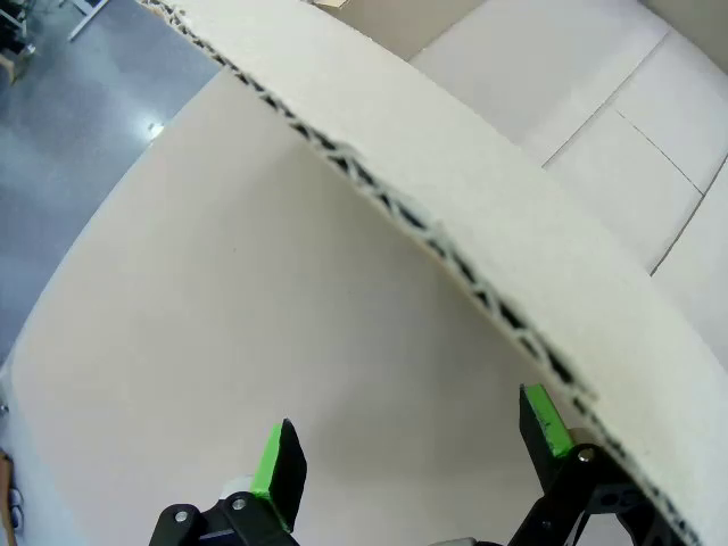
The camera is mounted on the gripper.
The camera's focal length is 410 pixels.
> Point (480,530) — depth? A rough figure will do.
About 219 millimeters.
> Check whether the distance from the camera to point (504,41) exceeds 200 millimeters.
yes
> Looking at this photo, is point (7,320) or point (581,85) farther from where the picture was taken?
Point (7,320), it's more distant.
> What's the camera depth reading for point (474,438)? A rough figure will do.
Maybe 229 millimeters.
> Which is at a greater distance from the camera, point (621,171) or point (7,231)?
That would be point (7,231).
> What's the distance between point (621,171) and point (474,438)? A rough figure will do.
Best guess: 196 millimeters.
